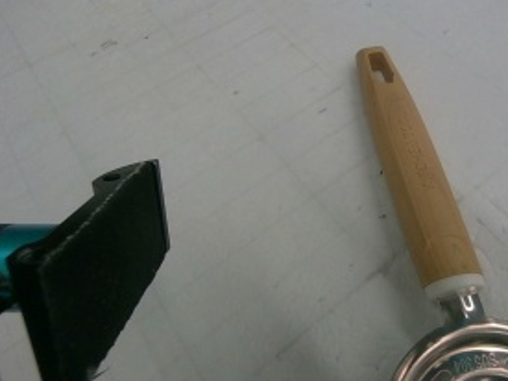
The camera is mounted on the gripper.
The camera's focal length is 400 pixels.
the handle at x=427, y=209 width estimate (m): 0.021
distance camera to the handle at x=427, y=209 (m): 0.141
